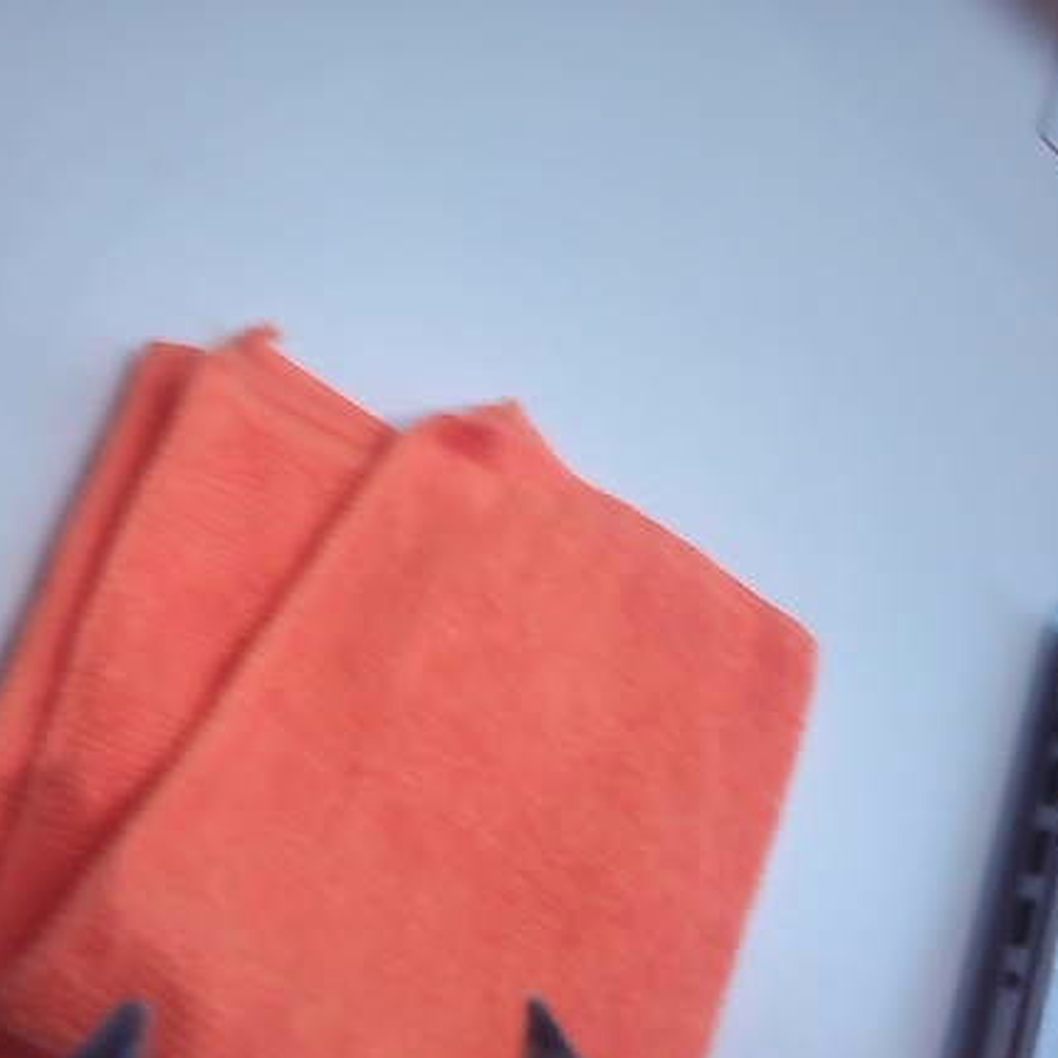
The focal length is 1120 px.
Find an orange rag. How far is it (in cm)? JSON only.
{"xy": [381, 740], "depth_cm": 22.4}
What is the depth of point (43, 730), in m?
0.198
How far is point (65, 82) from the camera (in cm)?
24.6
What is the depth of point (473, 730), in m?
0.234
